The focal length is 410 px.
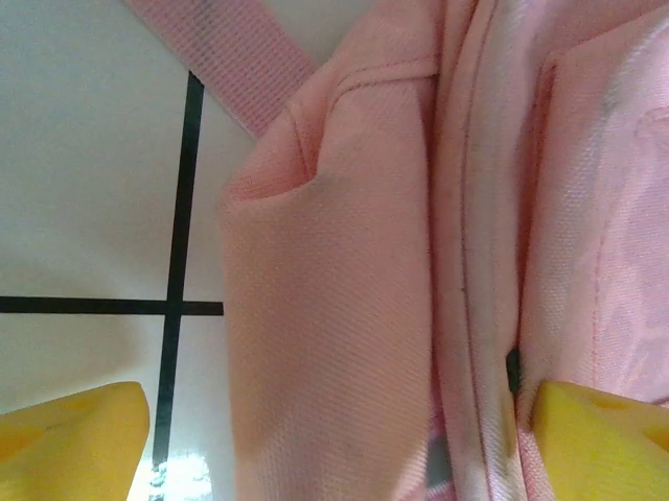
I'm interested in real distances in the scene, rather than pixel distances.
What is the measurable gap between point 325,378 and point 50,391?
0.241ft

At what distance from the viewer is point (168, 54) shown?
0.096 meters

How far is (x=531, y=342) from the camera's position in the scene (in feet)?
0.302

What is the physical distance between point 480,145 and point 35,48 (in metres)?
0.095

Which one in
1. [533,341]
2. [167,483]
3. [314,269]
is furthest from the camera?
[167,483]

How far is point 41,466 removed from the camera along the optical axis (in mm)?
61

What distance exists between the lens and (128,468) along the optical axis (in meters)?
0.087

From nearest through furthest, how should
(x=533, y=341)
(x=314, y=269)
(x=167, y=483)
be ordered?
(x=314, y=269), (x=533, y=341), (x=167, y=483)

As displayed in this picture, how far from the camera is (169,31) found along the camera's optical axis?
0.095 metres

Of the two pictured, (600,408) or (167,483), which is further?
(167,483)

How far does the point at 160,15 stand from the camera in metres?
0.094

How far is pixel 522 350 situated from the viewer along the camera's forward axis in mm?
93

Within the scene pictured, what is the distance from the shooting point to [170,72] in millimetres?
97

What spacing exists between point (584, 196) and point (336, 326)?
0.204 ft

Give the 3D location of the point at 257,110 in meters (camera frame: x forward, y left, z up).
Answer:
(0.106, 0.019, 0.037)

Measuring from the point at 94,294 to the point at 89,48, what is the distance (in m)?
0.056

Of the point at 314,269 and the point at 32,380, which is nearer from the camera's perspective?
the point at 314,269

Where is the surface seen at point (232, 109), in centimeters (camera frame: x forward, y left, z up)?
(10.4, 2.5, 3.6)

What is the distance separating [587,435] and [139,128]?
11.2 cm

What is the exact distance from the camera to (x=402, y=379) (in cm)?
7.4

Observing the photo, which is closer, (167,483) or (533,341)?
(533,341)

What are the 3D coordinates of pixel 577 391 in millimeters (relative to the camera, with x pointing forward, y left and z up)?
(81, -48, -27)

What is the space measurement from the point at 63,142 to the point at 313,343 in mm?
72
